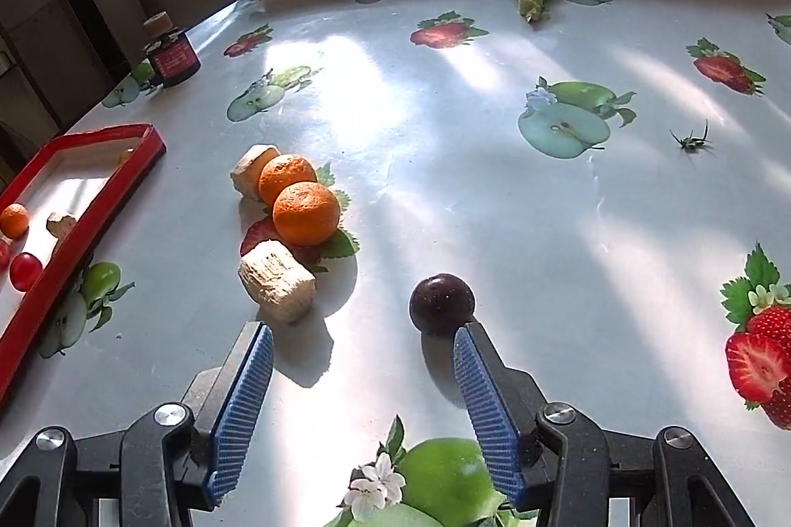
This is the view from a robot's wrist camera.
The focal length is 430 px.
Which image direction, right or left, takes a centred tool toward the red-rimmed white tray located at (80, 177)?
left

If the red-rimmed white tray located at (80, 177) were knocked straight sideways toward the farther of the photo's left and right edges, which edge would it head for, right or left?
right

